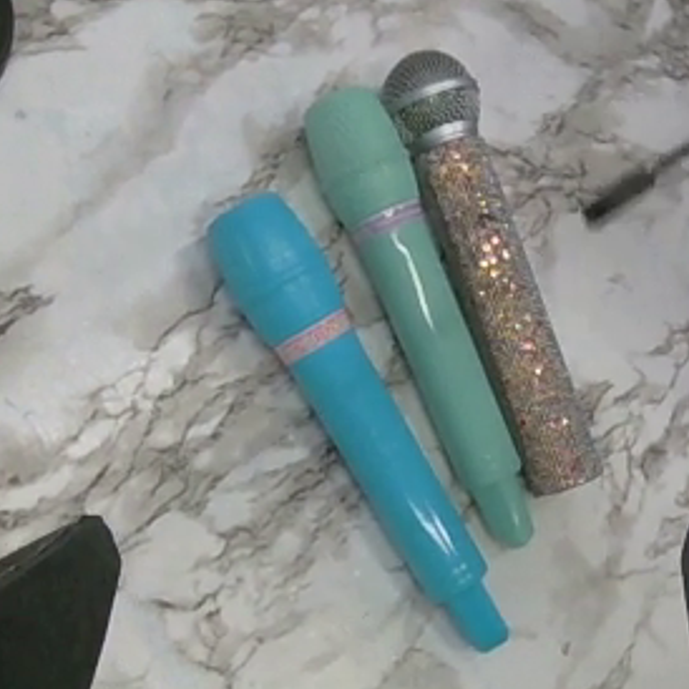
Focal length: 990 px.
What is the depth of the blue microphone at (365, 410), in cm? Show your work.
Physical size ≈ 22.9 cm
Edges: (234, 209), (506, 626)
Apparent size = √((506 − 234)² + (626 − 209)²) = 498 px
Distance from the camera = focal length × physical size ÷ apparent size = 990 × 22.9 ÷ 498 = 45.5 cm
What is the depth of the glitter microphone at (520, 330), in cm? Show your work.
Physical size ≈ 23.0 cm
Edges: (415, 53), (578, 483)
Apparent size = √((578 − 415)² + (483 − 53)²) = 460 px
Distance from the camera = focal length × physical size ÷ apparent size = 990 × 23.0 ÷ 460 = 49.5 cm
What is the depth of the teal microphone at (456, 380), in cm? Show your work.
Physical size ≈ 23.4 cm
Edges: (329, 93), (527, 539)
Apparent size = √((527 − 329)² + (539 − 93)²) = 488 px
Distance from the camera = focal length × physical size ÷ apparent size = 990 × 23.4 ÷ 488 = 47.5 cm
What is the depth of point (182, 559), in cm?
41.5
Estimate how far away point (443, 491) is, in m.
0.458
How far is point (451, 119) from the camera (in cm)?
48.9
